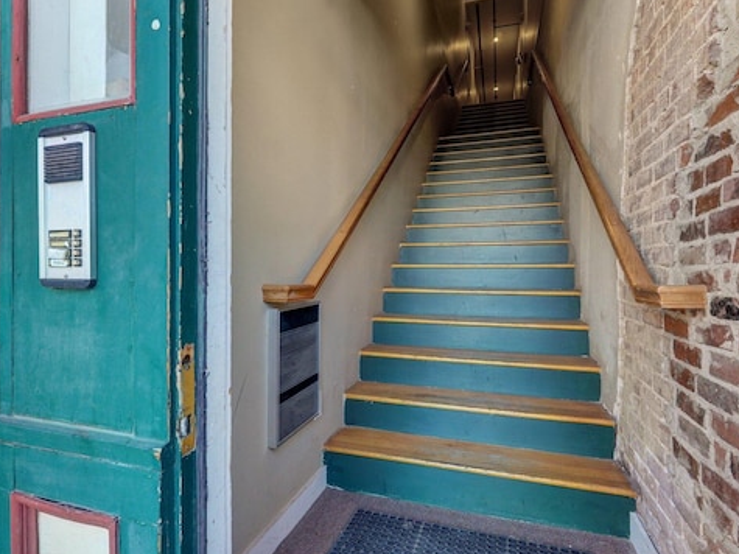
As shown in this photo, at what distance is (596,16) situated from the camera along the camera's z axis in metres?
2.50

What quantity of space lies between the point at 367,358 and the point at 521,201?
1.98 meters

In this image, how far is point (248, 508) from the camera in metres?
1.52

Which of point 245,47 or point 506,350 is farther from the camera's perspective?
point 506,350

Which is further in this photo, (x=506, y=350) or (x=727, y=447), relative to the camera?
(x=506, y=350)

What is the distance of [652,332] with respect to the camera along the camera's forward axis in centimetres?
169

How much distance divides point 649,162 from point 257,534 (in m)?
1.91

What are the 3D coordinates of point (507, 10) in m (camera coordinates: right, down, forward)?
(2.06, -4.02, 7.14)

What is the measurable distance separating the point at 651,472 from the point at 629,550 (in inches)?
13.3

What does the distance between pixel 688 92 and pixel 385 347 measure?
1819 millimetres

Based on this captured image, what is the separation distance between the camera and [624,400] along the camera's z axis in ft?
6.49

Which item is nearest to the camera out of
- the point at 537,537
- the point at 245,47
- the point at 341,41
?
the point at 245,47

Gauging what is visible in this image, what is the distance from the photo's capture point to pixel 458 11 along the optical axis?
6.16 metres

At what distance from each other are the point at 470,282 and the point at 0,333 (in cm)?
271

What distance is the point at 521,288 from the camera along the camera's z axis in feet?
10.0

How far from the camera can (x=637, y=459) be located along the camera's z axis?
1804 mm

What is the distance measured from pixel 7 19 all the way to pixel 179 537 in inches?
37.4

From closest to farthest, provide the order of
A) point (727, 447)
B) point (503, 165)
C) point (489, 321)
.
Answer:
point (727, 447)
point (489, 321)
point (503, 165)

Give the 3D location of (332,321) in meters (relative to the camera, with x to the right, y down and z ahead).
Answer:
(-0.19, 0.22, 2.22)

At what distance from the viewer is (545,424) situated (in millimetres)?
2114

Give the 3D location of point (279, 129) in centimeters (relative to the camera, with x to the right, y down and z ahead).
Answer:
(-34, -54, 168)

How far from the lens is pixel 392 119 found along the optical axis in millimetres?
3252

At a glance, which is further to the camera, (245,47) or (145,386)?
(245,47)
